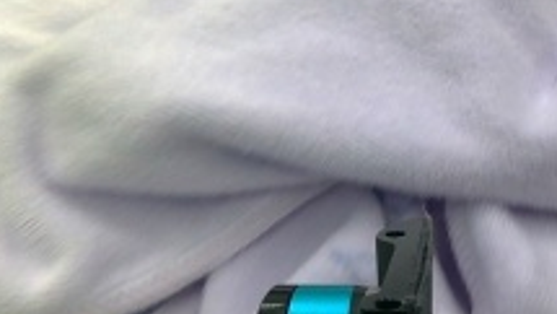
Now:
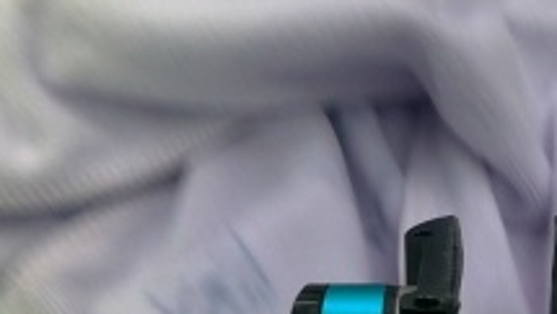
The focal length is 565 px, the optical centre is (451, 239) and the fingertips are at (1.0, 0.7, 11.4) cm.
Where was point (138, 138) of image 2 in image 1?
[163, 238]
